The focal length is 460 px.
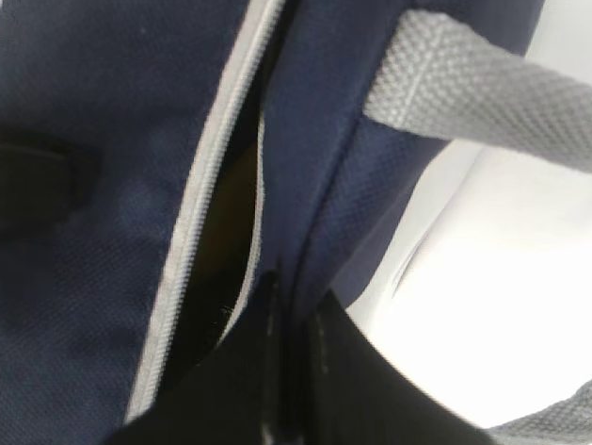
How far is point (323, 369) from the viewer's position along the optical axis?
3.00 inches

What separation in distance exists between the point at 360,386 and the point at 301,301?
0.029 m

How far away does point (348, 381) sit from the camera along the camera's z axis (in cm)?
7.3

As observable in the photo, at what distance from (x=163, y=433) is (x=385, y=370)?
36 millimetres

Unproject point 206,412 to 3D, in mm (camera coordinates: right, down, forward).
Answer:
(-12, 26, 64)

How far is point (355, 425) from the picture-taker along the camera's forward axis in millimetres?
60

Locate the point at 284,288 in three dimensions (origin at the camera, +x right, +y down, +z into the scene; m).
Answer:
(-0.003, 0.015, 0.104)

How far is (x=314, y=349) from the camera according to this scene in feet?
0.272

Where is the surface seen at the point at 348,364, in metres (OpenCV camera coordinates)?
(0.009, 0.023, 0.078)

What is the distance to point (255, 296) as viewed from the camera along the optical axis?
0.102 m

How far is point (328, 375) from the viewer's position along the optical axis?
0.074 m

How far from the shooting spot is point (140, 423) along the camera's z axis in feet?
0.201

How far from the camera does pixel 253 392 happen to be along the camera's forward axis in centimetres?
6.9

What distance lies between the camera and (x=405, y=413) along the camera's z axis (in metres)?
0.064

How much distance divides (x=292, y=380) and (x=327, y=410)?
0.108ft

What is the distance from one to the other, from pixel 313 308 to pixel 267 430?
3.8 cm
